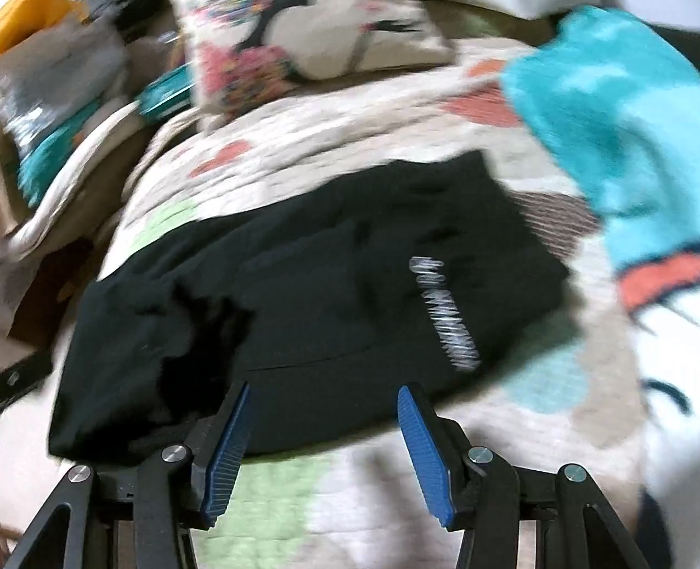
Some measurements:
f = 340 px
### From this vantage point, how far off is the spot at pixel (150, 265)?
The camera is 0.27 m from the spot at pixel (150, 265).

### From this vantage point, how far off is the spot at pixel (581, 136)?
The camera is 0.18 m from the spot at pixel (581, 136).

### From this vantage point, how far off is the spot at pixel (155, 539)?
The camera is 0.04 m from the spot at pixel (155, 539).

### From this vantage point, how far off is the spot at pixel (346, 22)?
The camera is 0.33 m from the spot at pixel (346, 22).

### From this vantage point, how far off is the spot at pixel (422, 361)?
The camera is 0.16 m from the spot at pixel (422, 361).

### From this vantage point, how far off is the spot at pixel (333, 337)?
The camera is 0.18 m from the spot at pixel (333, 337).

